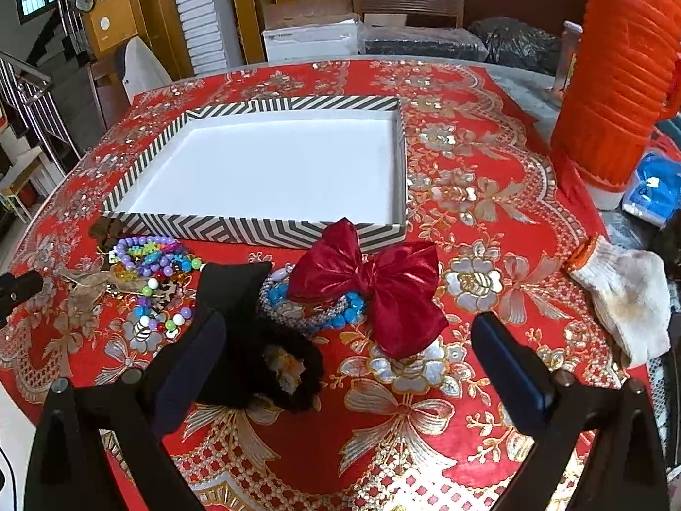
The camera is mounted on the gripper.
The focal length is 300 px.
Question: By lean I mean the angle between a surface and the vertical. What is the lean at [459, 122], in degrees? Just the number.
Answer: 90

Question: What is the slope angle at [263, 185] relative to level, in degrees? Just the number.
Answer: 1

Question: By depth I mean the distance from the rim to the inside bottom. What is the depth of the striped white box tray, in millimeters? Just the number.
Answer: 34

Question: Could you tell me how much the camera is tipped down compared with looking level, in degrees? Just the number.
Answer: 54

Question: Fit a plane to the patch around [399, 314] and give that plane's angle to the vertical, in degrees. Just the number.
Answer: 80

